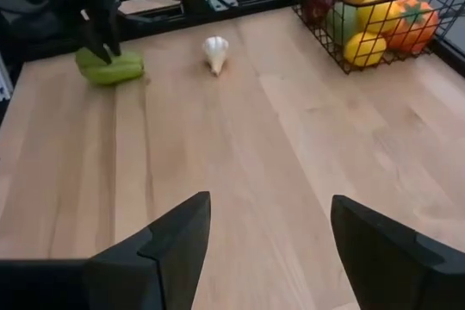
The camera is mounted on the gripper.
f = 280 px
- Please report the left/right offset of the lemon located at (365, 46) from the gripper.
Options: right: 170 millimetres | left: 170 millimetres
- right: 170 millimetres
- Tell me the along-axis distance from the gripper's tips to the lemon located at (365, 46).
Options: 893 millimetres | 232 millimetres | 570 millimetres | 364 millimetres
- 364 millimetres
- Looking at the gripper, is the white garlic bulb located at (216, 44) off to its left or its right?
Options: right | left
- left
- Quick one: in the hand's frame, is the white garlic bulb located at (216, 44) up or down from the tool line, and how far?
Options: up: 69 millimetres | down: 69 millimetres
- up: 69 millimetres
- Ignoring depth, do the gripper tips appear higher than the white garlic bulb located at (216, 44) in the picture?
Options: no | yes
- no
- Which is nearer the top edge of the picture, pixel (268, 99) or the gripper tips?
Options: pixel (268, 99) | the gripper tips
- pixel (268, 99)
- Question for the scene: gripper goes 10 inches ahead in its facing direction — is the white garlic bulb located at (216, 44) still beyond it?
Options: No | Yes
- Yes
